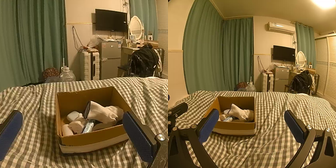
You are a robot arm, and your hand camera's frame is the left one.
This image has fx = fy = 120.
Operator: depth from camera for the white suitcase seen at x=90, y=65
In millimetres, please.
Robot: Approximately 2050 millimetres.
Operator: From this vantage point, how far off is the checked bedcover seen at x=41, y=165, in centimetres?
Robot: Approximately 23 centimetres.
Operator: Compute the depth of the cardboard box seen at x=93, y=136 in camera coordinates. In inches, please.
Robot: Approximately 11 inches.
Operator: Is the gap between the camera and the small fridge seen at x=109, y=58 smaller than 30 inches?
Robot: No.
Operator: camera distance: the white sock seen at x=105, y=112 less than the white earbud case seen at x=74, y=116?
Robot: Yes.
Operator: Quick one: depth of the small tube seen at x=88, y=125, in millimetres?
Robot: Approximately 361 millimetres.
